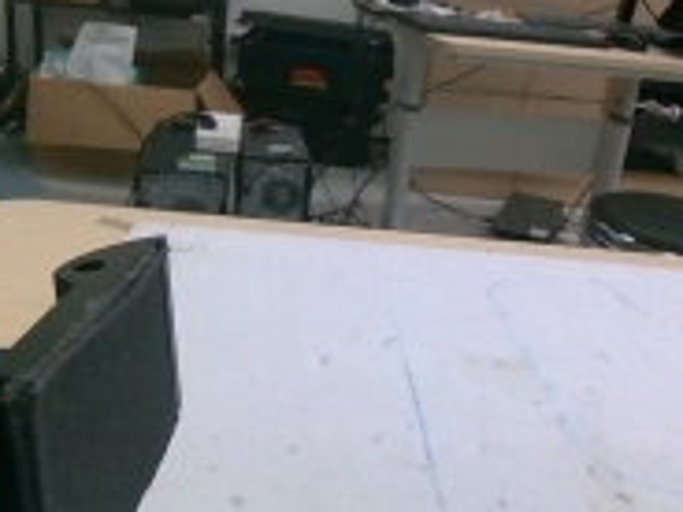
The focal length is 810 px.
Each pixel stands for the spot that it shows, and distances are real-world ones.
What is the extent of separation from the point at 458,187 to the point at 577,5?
647 mm

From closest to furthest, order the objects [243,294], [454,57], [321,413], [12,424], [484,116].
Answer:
1. [12,424]
2. [321,413]
3. [243,294]
4. [454,57]
5. [484,116]

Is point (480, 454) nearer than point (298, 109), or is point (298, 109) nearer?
point (480, 454)

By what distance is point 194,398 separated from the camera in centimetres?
30.6

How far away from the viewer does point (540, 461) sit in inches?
11.55

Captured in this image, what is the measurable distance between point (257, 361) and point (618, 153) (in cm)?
175.2

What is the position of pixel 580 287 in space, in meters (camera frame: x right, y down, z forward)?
(0.144, 0.019, 0.474)

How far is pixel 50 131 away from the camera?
2461 mm

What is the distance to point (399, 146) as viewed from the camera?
1.832m

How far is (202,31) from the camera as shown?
2852 mm

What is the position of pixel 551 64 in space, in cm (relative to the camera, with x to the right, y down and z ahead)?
(42.5, -38.6, 159.9)

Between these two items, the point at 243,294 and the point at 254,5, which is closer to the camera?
the point at 243,294

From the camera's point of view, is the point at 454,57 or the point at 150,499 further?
the point at 454,57

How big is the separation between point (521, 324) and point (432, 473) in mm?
150

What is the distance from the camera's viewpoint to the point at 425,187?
8.340ft

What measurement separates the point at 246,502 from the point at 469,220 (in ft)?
7.095

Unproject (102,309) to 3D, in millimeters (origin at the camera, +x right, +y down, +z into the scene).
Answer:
(-24, 5, 82)

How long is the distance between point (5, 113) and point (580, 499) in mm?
2863

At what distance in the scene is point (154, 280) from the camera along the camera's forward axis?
0.303 ft

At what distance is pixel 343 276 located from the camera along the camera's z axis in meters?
0.442

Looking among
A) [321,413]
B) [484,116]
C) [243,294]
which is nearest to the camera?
[321,413]

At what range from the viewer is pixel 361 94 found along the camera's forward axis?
8.037 feet

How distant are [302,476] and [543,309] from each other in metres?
0.213
